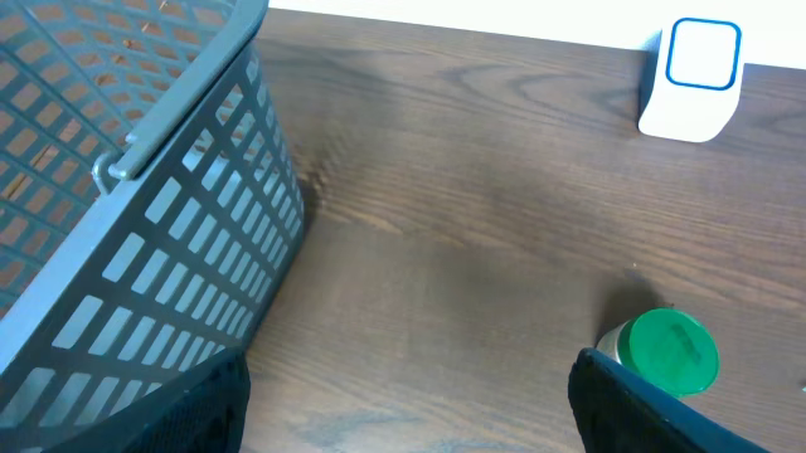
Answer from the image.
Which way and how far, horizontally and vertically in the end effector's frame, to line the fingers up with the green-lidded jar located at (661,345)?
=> right: 201 millimetres, down: 151 millimetres
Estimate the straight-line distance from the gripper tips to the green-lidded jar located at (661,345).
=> approximately 306 millimetres
